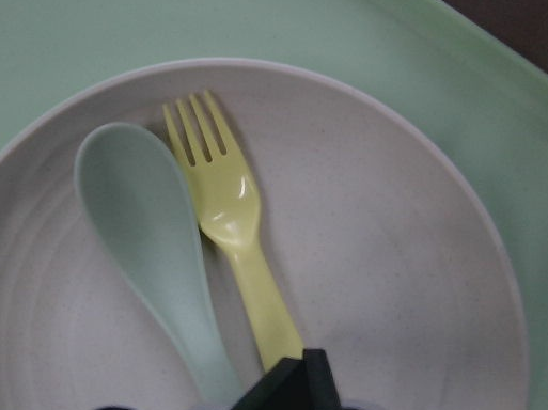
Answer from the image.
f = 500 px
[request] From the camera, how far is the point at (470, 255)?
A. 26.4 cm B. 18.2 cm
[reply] B. 18.2 cm
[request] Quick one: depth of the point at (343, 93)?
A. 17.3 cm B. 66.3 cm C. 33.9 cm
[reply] A. 17.3 cm
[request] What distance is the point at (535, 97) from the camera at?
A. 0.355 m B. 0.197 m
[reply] B. 0.197 m
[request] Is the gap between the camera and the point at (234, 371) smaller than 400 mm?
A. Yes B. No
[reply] A. Yes
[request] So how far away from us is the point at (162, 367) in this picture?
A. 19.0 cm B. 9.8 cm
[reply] A. 19.0 cm
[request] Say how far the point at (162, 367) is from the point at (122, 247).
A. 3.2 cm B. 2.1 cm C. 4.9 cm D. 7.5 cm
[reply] C. 4.9 cm
